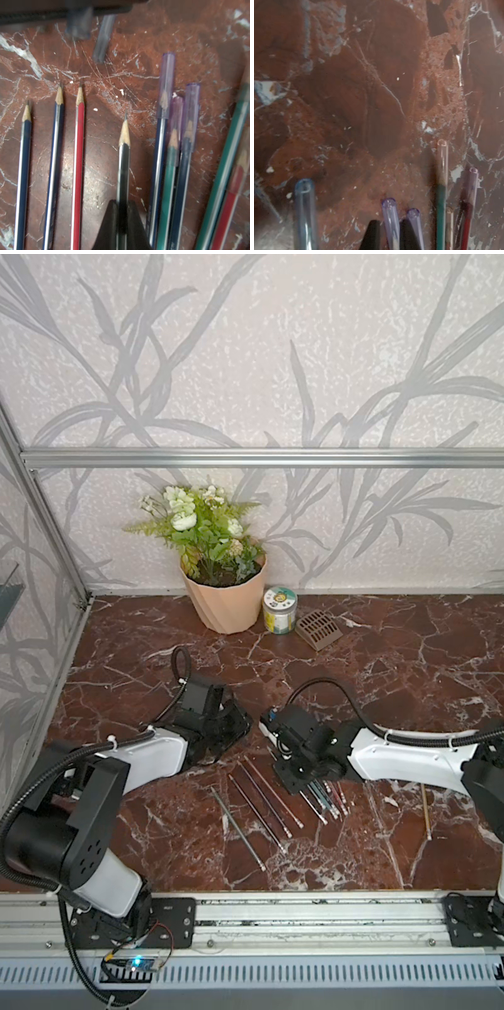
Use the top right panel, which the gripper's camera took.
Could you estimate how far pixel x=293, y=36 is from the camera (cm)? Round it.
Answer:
10
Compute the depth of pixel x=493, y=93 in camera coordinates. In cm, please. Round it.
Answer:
23
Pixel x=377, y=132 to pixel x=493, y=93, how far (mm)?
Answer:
168
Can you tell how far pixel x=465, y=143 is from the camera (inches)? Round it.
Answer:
8
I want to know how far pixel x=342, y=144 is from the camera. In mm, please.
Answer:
118
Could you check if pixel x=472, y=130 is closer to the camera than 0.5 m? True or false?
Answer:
true
